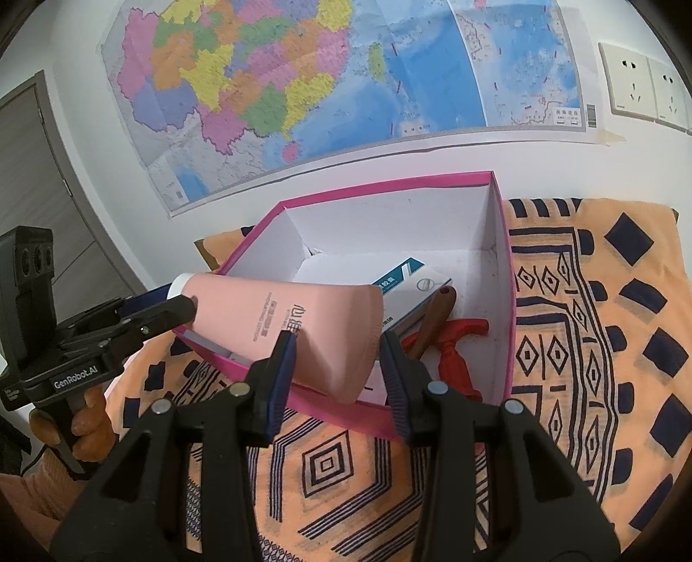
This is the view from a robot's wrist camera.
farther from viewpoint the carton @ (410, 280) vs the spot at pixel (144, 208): spot at pixel (144, 208)
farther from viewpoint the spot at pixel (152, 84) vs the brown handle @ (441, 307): spot at pixel (152, 84)
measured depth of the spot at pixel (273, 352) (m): 0.098
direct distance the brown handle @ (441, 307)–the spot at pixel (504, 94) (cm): 24.3
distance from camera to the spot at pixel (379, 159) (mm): 325
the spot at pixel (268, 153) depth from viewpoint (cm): 38.6
